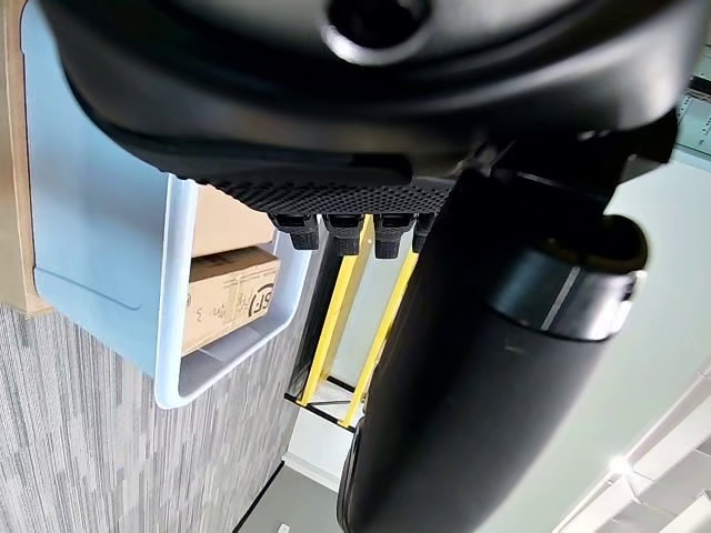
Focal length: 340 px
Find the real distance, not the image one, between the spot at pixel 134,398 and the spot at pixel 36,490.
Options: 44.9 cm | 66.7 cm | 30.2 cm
30.2 cm
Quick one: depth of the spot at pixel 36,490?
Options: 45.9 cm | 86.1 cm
86.1 cm
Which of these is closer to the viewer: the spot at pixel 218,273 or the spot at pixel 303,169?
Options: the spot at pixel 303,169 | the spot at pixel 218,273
the spot at pixel 303,169
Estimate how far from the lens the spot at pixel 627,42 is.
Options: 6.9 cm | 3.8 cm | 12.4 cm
3.8 cm
